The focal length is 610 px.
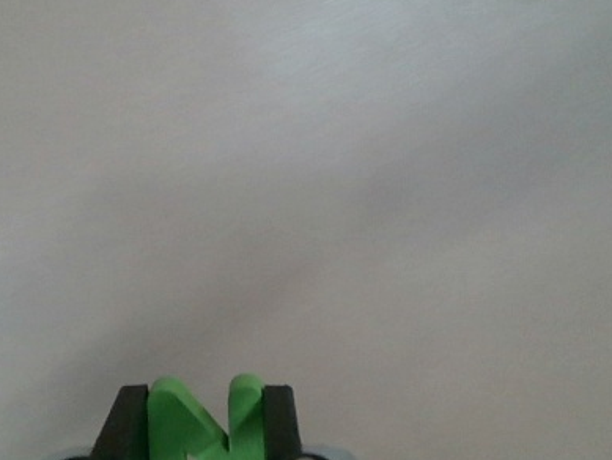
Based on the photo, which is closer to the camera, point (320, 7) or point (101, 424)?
point (320, 7)

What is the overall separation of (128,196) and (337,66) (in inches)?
4.29

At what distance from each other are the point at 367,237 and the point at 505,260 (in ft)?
0.207

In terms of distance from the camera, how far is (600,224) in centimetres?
28.4

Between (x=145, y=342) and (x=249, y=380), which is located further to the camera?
(x=145, y=342)

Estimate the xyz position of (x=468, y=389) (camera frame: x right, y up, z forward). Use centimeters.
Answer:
(7.4, -7.3, 29.2)

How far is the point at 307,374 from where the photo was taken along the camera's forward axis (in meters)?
0.286

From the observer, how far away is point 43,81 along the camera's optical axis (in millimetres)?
256

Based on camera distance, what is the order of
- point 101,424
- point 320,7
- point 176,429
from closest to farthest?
point 176,429 < point 320,7 < point 101,424

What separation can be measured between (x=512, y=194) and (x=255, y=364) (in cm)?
13.8

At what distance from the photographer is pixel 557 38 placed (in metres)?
0.269

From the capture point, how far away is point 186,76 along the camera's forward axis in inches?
10.27

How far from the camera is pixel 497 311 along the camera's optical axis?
287 mm

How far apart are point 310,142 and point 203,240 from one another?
2.55 inches

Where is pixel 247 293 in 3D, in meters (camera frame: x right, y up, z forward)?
(-0.027, -0.029, 0.278)

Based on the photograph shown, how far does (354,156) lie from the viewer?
27.2 centimetres

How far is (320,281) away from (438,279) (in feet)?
0.174

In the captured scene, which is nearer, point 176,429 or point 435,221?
point 176,429

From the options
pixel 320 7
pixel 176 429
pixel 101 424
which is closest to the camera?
pixel 176 429

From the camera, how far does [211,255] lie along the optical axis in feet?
0.900

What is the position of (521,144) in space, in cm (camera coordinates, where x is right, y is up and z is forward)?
(9.4, 3.8, 27.6)

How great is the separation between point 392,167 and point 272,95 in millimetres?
62

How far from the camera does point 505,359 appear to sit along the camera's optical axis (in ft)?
0.955
